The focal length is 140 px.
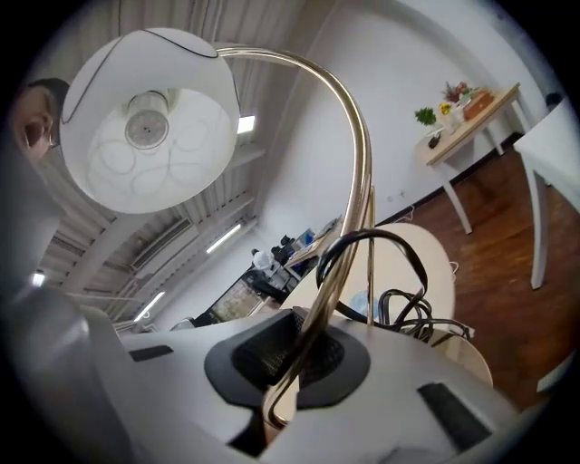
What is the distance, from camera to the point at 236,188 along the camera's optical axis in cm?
340.5

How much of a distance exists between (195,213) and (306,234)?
8.402ft

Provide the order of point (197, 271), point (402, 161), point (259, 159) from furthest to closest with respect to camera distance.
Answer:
1. point (197, 271)
2. point (259, 159)
3. point (402, 161)

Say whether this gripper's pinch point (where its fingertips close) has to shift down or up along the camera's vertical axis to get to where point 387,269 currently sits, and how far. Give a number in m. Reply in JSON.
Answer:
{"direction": "down", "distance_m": 0.082}

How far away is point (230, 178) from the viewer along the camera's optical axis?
2909 mm

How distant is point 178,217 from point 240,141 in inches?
77.37

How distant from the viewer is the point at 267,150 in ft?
8.45

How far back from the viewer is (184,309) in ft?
11.30

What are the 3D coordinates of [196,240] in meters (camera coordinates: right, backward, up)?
(-2.377, -3.014, -0.174)

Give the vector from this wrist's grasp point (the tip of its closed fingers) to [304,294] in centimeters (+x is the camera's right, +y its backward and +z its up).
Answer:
(9.1, -75.6, -35.5)

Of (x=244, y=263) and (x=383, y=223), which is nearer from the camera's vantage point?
(x=383, y=223)

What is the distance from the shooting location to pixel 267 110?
76.25 inches

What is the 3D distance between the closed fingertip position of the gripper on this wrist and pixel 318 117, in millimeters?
2483

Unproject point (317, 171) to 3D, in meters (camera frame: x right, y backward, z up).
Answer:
(0.486, -2.386, 1.150)

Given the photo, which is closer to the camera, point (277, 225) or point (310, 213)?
point (310, 213)

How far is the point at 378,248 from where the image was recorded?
0.58 meters

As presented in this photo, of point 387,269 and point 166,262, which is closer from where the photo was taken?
point 387,269

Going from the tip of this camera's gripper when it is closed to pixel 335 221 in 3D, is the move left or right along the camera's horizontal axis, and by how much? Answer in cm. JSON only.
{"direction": "right", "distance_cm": 63.4}

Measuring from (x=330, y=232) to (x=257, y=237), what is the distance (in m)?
4.01

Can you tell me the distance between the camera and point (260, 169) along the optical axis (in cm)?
309.2

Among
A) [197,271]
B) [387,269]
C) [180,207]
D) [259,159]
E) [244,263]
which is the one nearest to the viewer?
[387,269]

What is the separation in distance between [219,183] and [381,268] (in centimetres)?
323.7

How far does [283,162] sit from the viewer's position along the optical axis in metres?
2.69

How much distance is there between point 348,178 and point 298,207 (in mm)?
1437

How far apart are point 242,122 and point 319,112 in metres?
1.19

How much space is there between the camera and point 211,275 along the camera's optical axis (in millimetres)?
4193

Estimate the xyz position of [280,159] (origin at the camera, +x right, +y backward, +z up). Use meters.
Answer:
(-0.230, -2.660, 1.570)
